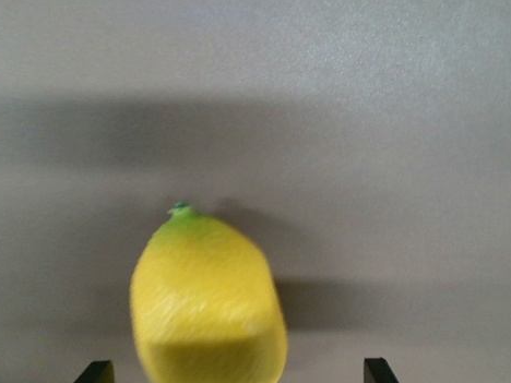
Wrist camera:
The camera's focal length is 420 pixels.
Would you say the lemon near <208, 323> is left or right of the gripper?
left
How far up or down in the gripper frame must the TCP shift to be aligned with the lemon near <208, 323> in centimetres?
up by 1.9
